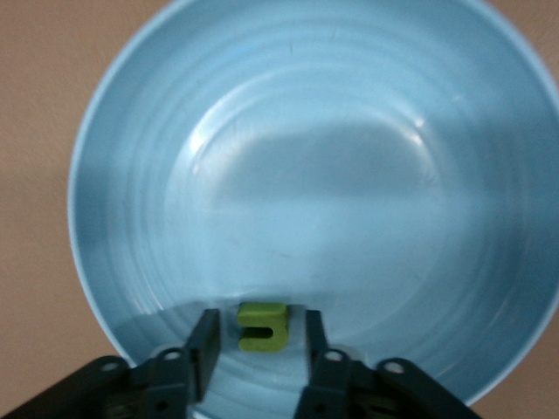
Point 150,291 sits 6 inches from the camera.
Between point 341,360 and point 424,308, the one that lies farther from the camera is point 424,308.
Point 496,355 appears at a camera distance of 6 inches.
